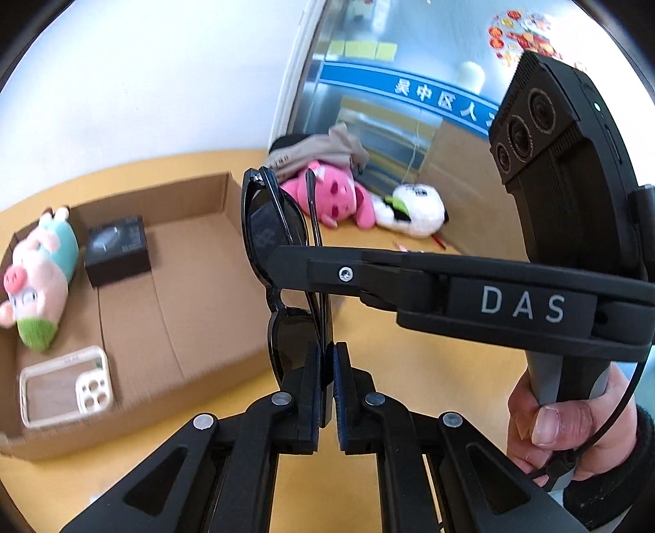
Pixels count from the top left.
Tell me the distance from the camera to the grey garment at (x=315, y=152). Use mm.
570 mm from the camera.
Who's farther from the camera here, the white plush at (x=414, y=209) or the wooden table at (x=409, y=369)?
That's the white plush.
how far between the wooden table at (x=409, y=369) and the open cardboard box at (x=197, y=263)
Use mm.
I'd say 343 mm.
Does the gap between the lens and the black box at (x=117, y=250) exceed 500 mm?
No
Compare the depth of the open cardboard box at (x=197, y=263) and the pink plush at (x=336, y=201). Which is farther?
It would be the pink plush.
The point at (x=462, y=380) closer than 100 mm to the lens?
No
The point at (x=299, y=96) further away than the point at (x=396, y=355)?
Yes
